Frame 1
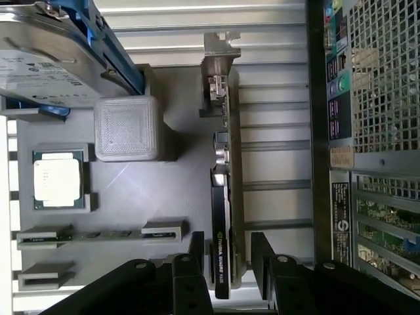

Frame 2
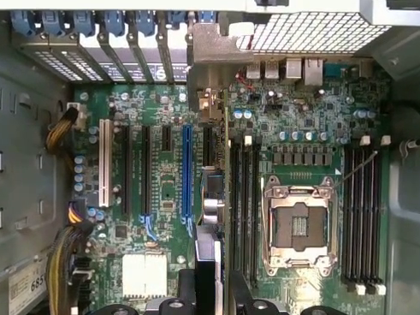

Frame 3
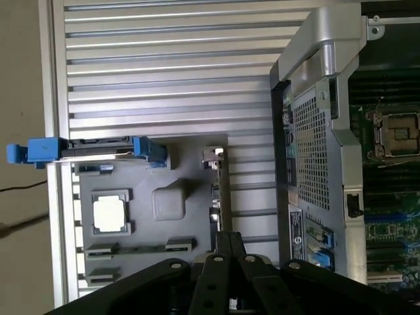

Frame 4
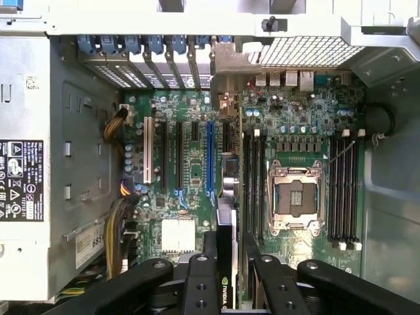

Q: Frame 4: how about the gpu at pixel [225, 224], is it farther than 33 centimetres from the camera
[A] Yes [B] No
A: [B]
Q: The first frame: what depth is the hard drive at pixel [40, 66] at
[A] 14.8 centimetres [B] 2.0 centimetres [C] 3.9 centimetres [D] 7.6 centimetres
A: [A]
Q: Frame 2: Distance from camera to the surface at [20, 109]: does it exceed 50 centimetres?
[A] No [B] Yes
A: [A]
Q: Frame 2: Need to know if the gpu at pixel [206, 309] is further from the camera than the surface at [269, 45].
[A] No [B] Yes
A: [A]
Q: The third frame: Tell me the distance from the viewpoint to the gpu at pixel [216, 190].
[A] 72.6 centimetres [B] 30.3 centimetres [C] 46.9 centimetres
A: [B]
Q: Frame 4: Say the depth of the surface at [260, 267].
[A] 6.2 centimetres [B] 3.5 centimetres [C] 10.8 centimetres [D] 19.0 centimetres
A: [C]
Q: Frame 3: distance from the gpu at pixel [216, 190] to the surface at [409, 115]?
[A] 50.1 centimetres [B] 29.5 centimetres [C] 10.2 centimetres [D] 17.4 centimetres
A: [B]
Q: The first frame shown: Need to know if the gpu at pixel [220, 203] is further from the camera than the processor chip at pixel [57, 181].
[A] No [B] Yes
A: [A]
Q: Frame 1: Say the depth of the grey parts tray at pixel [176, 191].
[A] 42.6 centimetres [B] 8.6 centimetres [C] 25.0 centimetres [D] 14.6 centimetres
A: [C]
